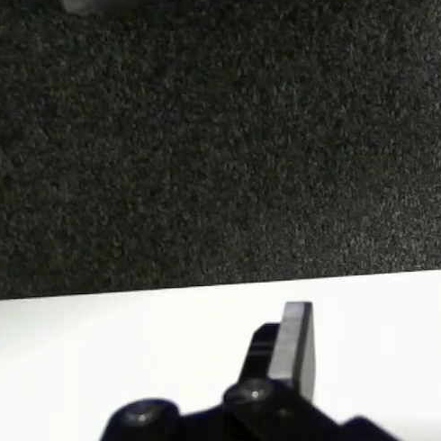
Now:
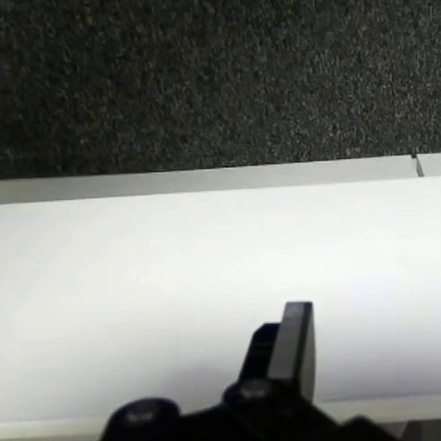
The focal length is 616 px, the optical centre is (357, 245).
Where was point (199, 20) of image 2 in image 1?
[242, 207]
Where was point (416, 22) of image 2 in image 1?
out of view
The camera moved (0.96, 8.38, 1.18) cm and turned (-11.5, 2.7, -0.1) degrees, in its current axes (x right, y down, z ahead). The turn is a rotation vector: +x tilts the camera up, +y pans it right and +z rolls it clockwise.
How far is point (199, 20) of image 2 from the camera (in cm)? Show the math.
In image 1: (242, 207)
Lens distortion: small
Without the rotation = (242, 207) rotated by (11.5, -2.7, 0.1) degrees = (207, 78)
Disparity in y = 78 − 20 = 58 px
Pixels from centre = 78 − 245 = -167 px
Depth = (focal length × move down − pixels from centre × move ahead) / disparity = (616 × 8.38 − (-167) × 1.18) / 58 = (5162.08 − (-197.06)) / 58 = 5359.14 / 58 = 92.4 cm
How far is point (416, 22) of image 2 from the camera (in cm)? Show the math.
In image 1: out of view, so can't triangulate
Estimated depth ≈ 92.0 cm
